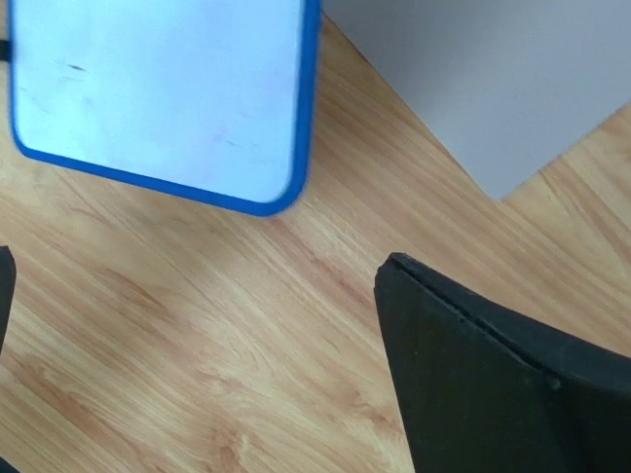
What depth would a depth sensor at the camera report for the spot at pixel (213, 276)? (Unit: inches) Number only.
16
What is the distance between the spot at pixel (605, 103) and the spot at pixel (188, 272), measured point to point? (Unit: inches) Number only.
10
Farther one, the spot at pixel (167, 93) or the spot at pixel (188, 272)?
spot at pixel (188, 272)
how far away is the spot at pixel (501, 204) from the spot at pixel (213, 276)
(Unit: inches) Number only.
7
How far is the spot at pixel (117, 310) located from the spot at pixel (167, 93)? (Unit: inches) Number only.
7
How far back from the lens is the spot at pixel (501, 204)? (Unit: inches) Number only.
16
Looking at this photo, would you say the spot at pixel (605, 103) is nearer to the camera than the spot at pixel (257, 129)?
no
